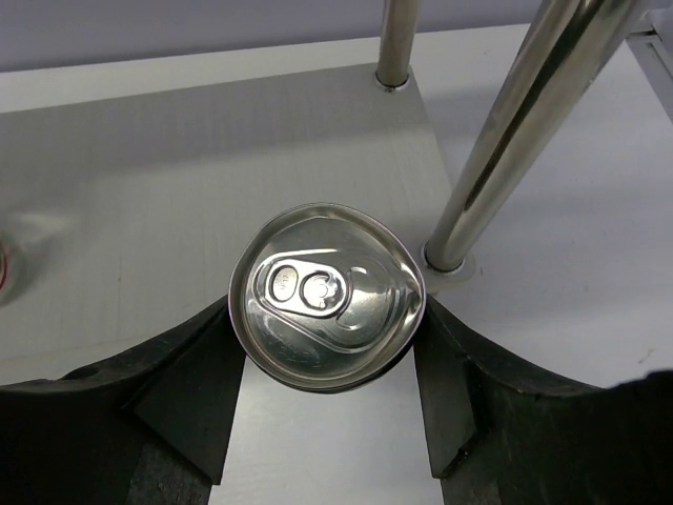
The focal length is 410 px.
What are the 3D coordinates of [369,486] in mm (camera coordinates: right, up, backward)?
(17, -161, -280)

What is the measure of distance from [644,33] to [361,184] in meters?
0.437

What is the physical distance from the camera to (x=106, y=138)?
1.008 ft

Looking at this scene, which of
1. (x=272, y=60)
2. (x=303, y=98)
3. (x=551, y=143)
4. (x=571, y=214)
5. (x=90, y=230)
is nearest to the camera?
(x=90, y=230)

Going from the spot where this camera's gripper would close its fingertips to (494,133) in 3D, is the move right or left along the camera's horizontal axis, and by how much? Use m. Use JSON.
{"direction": "right", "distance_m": 0.063}

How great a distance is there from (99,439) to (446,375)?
0.069 metres

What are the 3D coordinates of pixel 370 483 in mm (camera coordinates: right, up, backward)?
(17, -159, -281)

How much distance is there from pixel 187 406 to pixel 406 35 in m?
0.283

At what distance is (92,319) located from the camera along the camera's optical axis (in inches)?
10.05

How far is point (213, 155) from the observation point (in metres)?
0.303

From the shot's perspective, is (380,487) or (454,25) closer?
(380,487)

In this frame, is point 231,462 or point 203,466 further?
point 231,462

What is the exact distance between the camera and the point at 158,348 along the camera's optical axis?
0.091 meters

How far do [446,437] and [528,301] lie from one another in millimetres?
269

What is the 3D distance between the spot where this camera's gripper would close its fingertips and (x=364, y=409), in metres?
0.180

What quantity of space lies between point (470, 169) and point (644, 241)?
0.269m

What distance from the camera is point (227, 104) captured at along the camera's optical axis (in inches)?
12.67

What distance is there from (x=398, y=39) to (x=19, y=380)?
0.329m

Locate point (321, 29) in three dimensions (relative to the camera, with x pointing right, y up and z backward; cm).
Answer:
(-2.5, 23.0, -42.9)

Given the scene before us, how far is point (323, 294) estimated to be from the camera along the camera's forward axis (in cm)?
12.2

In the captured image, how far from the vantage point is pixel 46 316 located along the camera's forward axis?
25.5cm

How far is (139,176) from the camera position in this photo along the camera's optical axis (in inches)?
11.64

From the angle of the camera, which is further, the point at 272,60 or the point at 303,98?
the point at 272,60

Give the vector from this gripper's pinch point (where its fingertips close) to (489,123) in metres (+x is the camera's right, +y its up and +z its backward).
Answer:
(0.062, 0.068, -0.012)

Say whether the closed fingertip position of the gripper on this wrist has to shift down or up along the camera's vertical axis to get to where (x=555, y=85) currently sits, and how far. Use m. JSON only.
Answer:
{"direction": "up", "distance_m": 0.071}

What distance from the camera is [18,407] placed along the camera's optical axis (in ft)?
0.153

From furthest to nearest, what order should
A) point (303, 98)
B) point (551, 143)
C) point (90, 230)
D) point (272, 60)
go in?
point (272, 60), point (551, 143), point (303, 98), point (90, 230)
